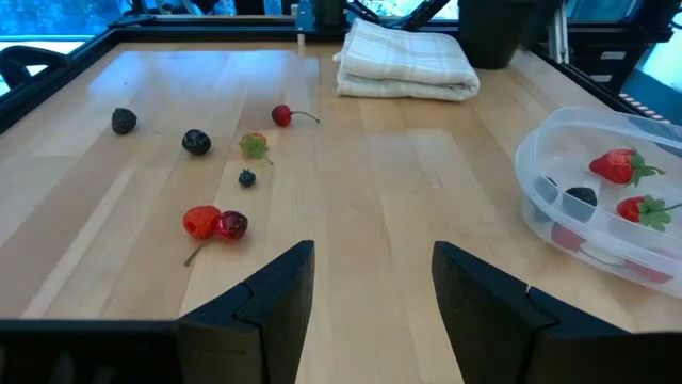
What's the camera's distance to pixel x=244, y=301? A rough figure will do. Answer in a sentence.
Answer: I'd estimate 7 centimetres.
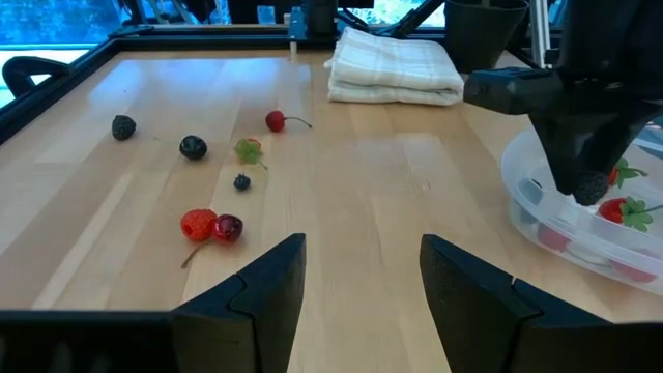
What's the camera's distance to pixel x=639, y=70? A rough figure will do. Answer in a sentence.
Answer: I'd estimate 19 centimetres.
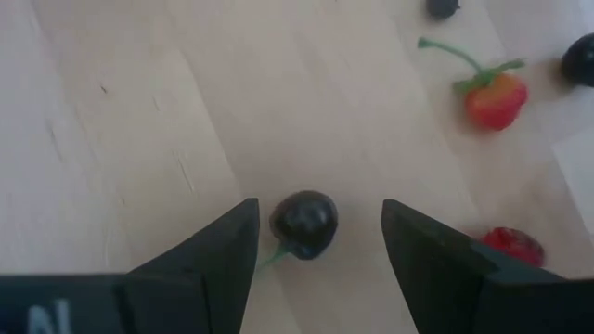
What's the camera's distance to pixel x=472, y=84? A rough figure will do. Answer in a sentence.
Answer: I'd estimate 13 centimetres.
